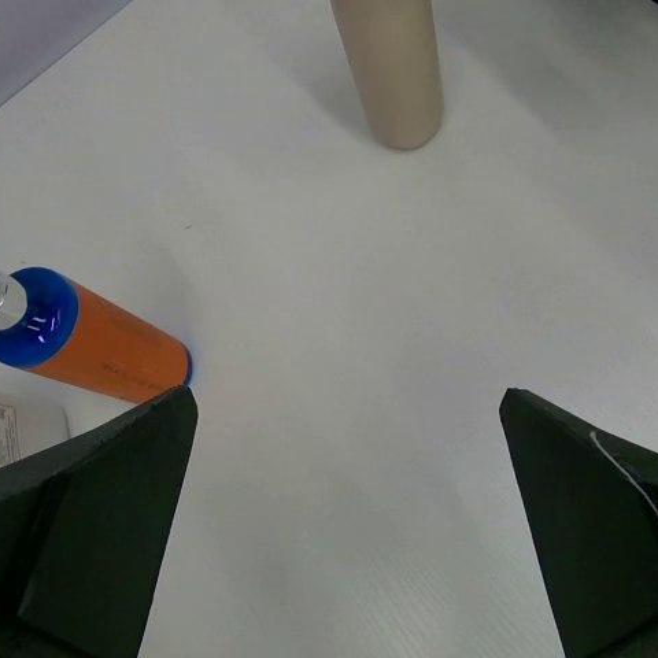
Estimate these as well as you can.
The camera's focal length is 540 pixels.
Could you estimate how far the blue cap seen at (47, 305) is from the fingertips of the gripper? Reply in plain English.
The blue cap seen at (47, 305) sits 20.9cm from the gripper's fingertips.
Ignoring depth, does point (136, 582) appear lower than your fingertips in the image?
Yes.
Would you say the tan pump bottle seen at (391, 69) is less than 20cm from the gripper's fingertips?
no
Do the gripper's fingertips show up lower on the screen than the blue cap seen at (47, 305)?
Yes.
